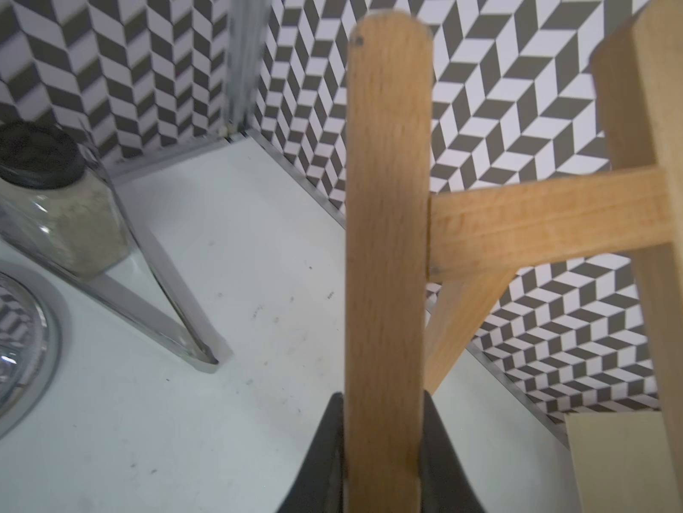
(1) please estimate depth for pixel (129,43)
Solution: I'd estimate 31.2 cm.
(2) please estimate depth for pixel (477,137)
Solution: I'd estimate 33.7 cm.
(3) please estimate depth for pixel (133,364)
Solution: I'd estimate 26.9 cm.
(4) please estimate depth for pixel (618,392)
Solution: I'd estimate 39.7 cm.
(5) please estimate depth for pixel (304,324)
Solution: I'd estimate 37.0 cm.
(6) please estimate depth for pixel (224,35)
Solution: I'd estimate 38.8 cm.
